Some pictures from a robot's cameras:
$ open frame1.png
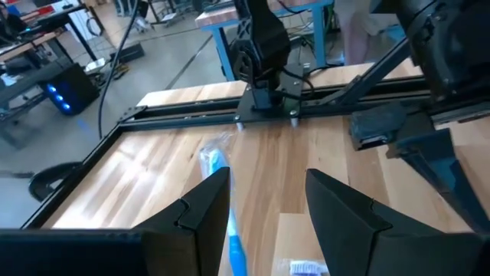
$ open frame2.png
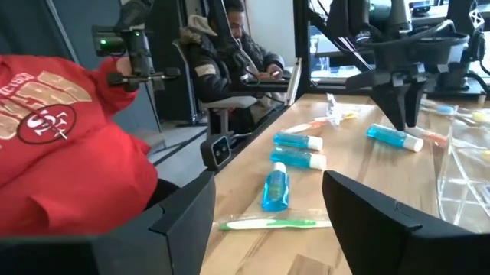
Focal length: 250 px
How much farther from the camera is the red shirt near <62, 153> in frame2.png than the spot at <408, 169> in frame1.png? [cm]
7.2
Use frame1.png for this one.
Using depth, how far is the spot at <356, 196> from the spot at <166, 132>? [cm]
52.2
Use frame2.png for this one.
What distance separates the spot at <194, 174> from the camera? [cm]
190.1
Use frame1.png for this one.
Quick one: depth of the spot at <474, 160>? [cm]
30.9
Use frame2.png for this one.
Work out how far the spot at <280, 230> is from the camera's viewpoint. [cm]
30.0
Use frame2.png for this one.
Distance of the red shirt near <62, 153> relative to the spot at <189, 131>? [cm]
227.6
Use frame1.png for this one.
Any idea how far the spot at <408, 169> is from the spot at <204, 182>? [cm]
32.9
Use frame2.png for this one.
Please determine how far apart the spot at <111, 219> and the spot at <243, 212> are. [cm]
26.4
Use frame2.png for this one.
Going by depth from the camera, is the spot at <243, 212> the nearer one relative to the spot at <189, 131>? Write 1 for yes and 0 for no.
1
